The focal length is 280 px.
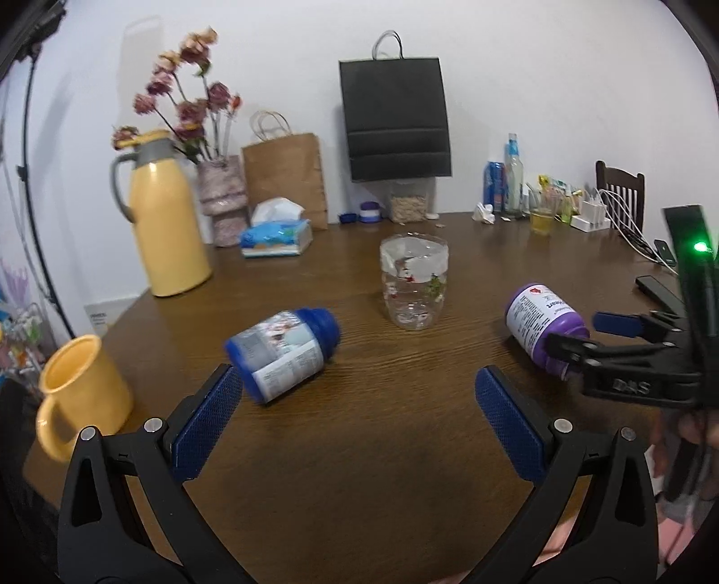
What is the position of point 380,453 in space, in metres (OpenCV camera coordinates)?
(0.017, 0.122, 0.175)

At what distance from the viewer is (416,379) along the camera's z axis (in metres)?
0.24

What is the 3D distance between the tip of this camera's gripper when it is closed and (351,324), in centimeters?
19.8

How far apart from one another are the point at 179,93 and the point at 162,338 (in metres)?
0.74

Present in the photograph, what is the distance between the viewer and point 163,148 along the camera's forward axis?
0.37 metres

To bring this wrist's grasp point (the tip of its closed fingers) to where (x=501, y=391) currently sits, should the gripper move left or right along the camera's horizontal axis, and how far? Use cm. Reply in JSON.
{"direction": "right", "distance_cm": 5.2}

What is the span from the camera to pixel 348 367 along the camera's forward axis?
263 millimetres

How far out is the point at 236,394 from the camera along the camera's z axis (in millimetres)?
104

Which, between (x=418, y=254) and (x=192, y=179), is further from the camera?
(x=192, y=179)

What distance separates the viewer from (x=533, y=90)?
0.62m

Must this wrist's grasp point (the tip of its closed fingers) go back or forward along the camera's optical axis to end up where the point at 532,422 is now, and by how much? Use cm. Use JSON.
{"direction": "back", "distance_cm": 6.6}

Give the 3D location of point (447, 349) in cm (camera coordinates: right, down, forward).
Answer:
(9.3, 6.5, 27.1)

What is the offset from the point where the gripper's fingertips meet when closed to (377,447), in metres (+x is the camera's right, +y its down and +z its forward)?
(0.015, 0.084, 0.049)

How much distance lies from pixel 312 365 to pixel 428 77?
675mm

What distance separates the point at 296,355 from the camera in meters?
0.21

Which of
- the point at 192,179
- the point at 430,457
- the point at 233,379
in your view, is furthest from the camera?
the point at 192,179

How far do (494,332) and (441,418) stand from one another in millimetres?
136

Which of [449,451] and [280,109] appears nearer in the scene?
[449,451]

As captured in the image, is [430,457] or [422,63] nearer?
[430,457]

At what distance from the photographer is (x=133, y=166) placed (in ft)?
1.14

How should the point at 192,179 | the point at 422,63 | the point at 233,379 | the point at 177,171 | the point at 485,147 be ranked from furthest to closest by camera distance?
the point at 485,147, the point at 192,179, the point at 422,63, the point at 177,171, the point at 233,379

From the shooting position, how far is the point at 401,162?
2.019 ft

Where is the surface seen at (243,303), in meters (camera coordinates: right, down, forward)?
(-0.174, 0.026, 0.396)

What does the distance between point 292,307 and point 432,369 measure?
0.686 ft

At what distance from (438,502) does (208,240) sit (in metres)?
0.83

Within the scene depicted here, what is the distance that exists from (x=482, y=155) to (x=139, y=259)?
4.007ft

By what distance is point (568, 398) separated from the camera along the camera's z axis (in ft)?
0.59
